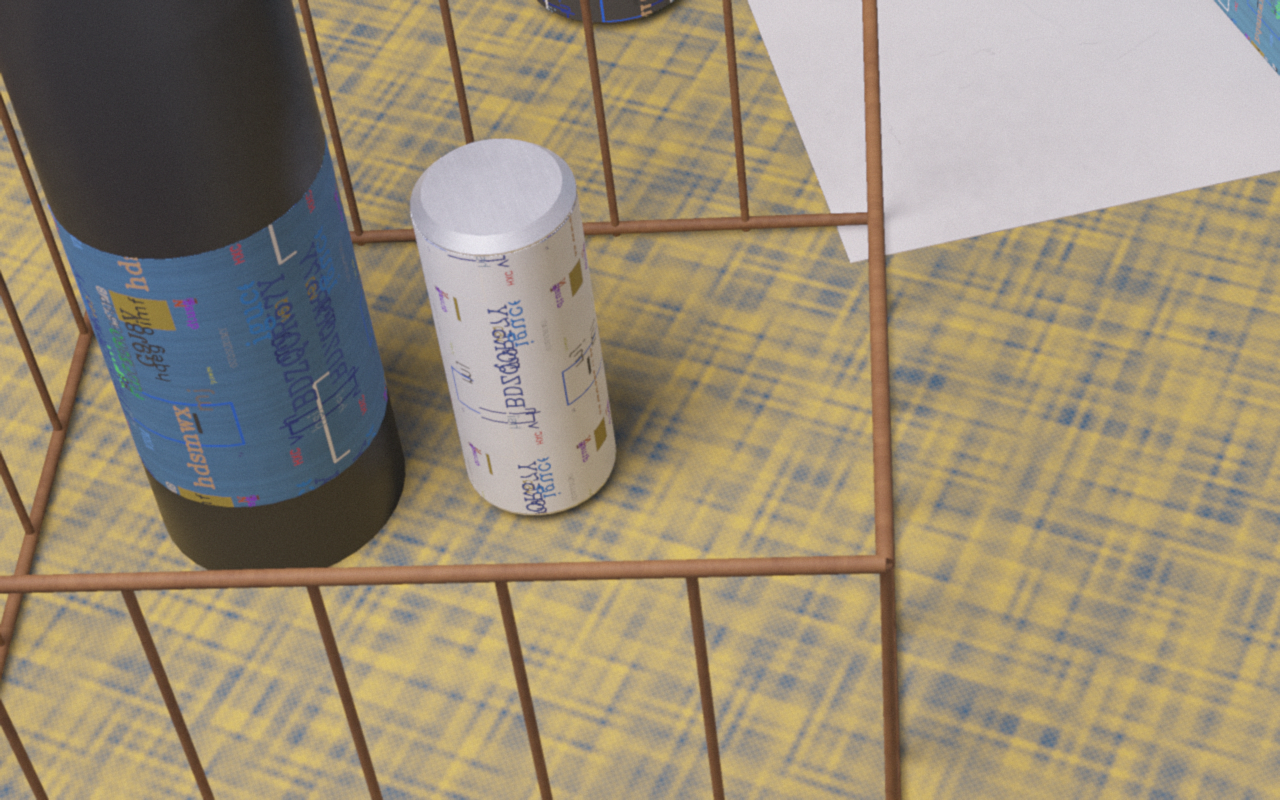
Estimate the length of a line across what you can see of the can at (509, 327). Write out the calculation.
Physical size ≈ 5.2 cm
Opposite edges: (439, 342), (594, 311)
Apparent size = √((594 − 439)² + (342 − 311)²) = 158 px
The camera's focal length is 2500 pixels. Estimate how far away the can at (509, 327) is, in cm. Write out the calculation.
Depth = focal length × physical size / apparent size = 2500 × 5.2 / 158 = 82.3 cm
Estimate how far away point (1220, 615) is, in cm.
81.4
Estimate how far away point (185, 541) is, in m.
0.862
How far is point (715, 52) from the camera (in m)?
1.031
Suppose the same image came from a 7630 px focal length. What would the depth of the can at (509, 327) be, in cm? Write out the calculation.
Depth = focal length × physical size / apparent size = 7630 × 5.2 / 158 = 251.1 cm
